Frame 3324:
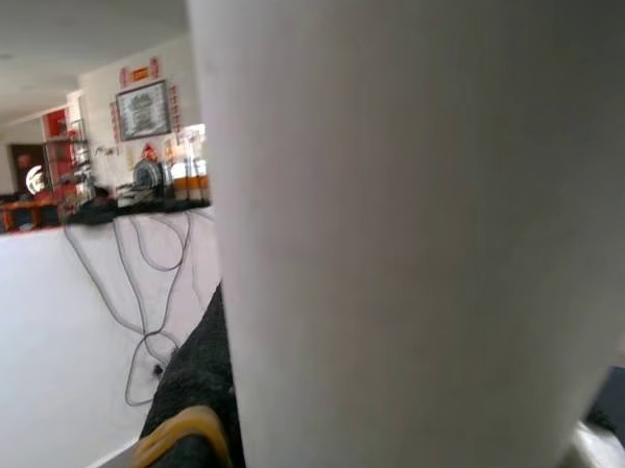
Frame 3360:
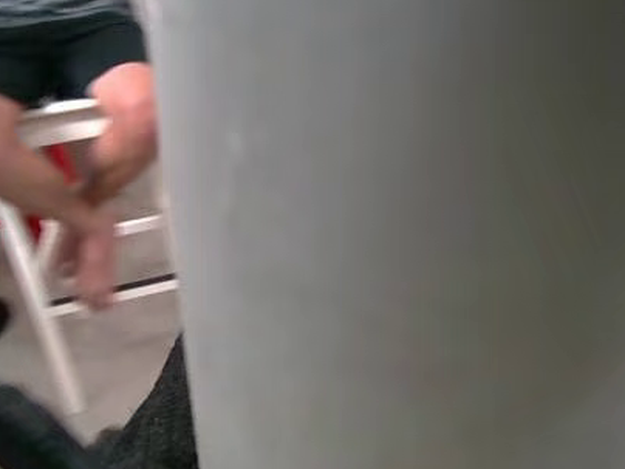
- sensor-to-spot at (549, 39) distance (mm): 39
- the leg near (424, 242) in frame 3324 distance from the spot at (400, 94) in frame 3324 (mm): 15
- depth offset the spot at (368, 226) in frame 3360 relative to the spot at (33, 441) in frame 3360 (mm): -124
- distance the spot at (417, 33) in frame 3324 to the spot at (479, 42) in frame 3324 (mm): 5
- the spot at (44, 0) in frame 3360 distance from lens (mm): 1065
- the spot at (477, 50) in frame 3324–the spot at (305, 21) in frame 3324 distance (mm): 15
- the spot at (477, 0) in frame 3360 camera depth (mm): 38
